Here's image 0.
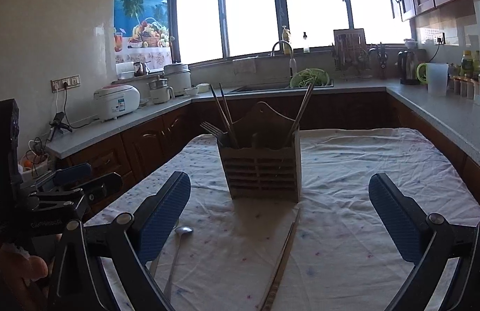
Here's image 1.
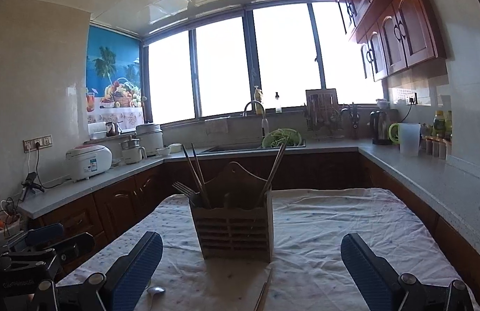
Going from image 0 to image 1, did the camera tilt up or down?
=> up
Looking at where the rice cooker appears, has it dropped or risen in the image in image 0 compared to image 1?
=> risen
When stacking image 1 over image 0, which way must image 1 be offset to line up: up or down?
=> up
